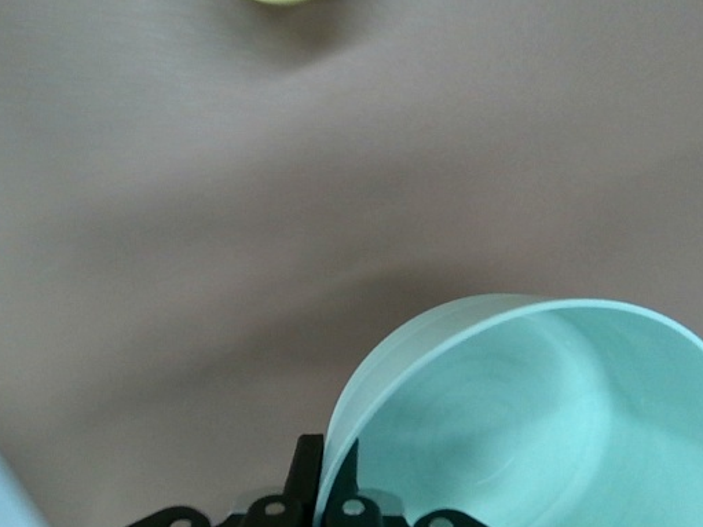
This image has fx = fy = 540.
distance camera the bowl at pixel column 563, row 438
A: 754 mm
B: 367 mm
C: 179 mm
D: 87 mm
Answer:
C
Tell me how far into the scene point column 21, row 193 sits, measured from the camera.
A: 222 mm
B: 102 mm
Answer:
A
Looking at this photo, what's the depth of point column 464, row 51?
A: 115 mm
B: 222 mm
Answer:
B
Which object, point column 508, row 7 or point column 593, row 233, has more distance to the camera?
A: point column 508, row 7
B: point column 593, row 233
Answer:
B
